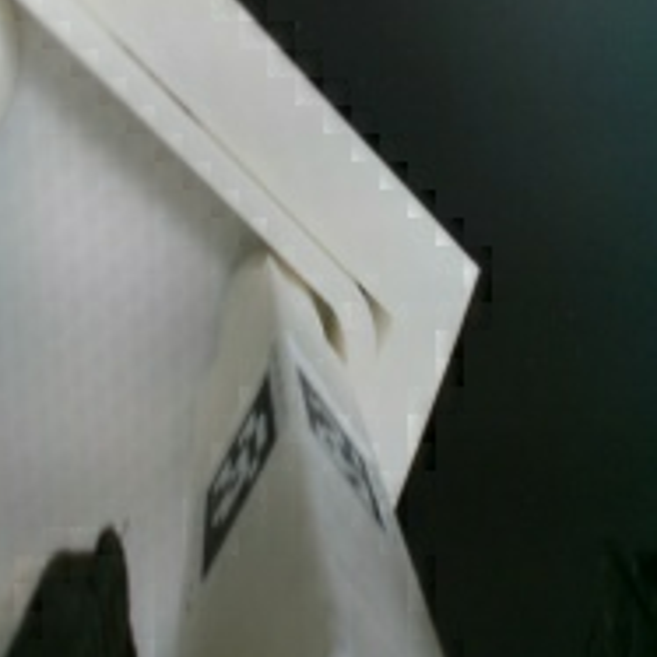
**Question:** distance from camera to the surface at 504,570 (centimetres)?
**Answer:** Roughly 22.2 cm from the viewpoint.

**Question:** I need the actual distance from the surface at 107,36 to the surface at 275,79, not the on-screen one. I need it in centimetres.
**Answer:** Looks like 4.3 cm.

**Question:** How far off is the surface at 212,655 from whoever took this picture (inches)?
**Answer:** I'd estimate 3.2 in.

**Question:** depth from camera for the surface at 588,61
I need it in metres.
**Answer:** Roughly 0.194 m from the viewpoint.

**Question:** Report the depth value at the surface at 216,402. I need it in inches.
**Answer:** Estimated at 5.6 in.

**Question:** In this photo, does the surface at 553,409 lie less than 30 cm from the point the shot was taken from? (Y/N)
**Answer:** Y

